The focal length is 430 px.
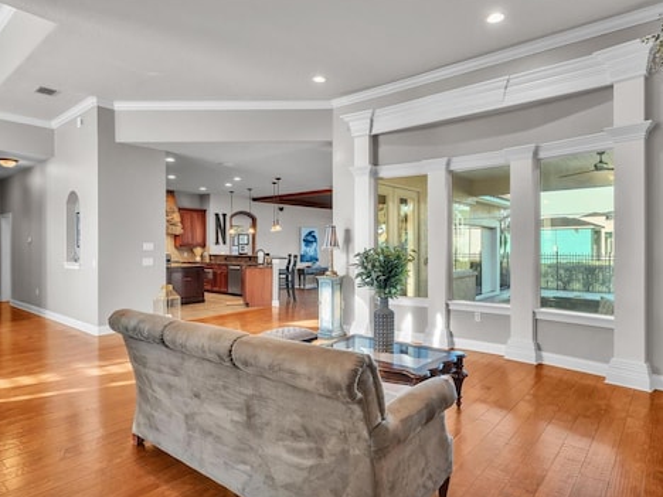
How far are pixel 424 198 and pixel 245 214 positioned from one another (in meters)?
9.51

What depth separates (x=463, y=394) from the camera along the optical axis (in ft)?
11.8

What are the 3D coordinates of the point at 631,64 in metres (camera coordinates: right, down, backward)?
(2.65, -1.63, -3.60)

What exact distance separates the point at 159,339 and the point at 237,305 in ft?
23.0

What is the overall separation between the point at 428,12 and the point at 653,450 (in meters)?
3.74

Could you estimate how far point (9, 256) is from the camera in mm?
9853

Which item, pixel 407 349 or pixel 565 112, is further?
pixel 565 112

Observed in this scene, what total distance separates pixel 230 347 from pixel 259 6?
10.2ft

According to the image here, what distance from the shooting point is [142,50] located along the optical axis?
4.68 metres

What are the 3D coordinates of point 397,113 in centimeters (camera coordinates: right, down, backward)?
(85, -171, -539)

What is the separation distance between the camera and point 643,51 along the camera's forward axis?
11.5 feet

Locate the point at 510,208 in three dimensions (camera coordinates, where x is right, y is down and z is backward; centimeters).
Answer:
(200, -44, -462)

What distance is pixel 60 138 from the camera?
738 cm

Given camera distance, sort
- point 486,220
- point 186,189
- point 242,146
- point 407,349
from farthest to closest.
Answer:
point 186,189 → point 242,146 → point 486,220 → point 407,349

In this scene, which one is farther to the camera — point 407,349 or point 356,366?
point 407,349

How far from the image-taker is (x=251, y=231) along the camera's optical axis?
13999mm

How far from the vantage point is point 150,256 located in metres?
6.99

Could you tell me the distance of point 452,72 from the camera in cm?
489

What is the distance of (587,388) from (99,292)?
626 cm

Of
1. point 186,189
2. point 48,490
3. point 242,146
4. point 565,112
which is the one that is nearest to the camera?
point 48,490

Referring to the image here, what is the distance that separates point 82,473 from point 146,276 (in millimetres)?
4743

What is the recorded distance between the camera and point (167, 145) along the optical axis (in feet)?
22.2

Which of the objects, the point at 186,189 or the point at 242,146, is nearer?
the point at 242,146
